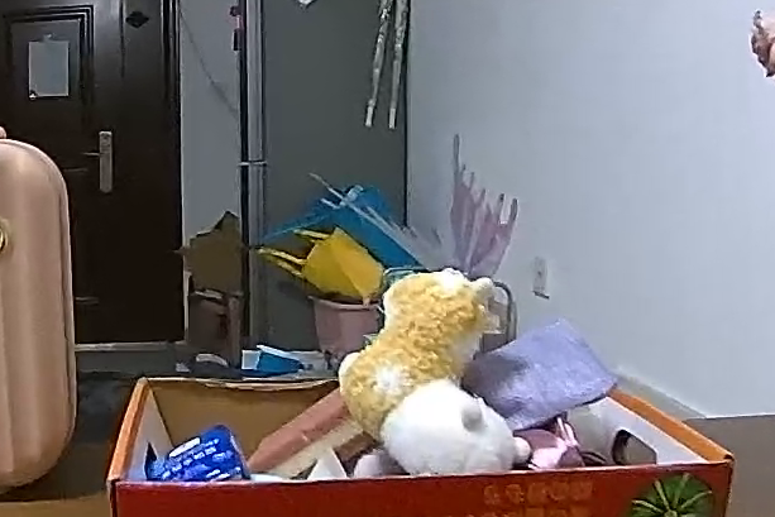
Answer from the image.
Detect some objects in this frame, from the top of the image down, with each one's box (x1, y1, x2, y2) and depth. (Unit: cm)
yellow plush toy: [340, 269, 528, 475], 51.6 cm
purple cloth: [464, 320, 617, 431], 53.0 cm
blue tissue pack: [145, 425, 249, 483], 52.0 cm

